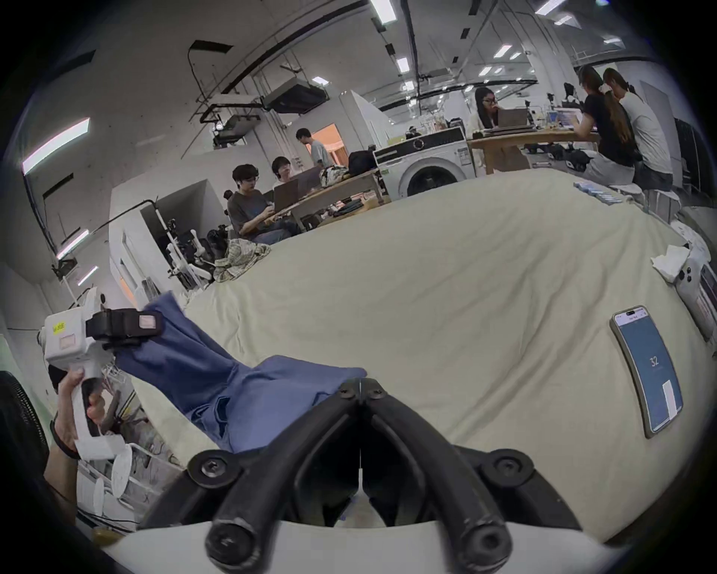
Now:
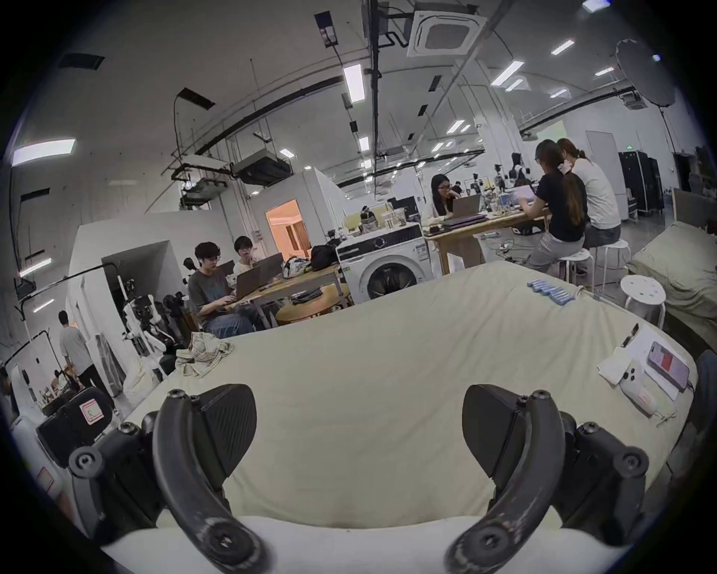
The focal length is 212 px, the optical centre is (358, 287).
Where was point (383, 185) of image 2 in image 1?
[429, 108]
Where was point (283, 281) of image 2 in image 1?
[322, 190]
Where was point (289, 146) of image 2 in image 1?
[322, 74]
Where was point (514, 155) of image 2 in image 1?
[567, 85]
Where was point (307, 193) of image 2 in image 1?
[346, 117]
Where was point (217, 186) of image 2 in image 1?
[250, 121]
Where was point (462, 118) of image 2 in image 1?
[508, 43]
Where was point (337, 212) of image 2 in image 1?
[380, 135]
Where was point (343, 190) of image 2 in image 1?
[386, 114]
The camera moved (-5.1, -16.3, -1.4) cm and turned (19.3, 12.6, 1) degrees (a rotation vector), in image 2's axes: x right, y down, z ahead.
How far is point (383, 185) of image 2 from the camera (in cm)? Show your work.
Same point in image 1: (429, 108)
Lens distortion: too large to triangulate
Estimated depth ≈ 775.0 cm
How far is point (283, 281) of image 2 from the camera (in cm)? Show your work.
Same point in image 1: (322, 190)
Lens distortion: too large to triangulate
Estimated depth ≈ 154.4 cm
